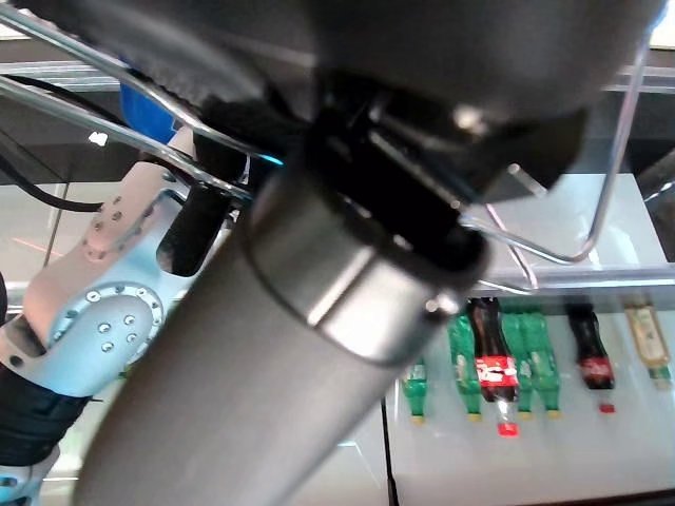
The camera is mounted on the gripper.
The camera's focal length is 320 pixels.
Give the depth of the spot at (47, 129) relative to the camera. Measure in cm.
69.0 cm.
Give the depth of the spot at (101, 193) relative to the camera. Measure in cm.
83.9 cm.
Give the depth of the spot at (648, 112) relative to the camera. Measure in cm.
69.6 cm.
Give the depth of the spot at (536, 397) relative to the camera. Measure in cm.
70.4 cm.
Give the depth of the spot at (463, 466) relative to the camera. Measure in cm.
66.8 cm.
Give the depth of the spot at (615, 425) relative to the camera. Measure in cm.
69.2 cm.
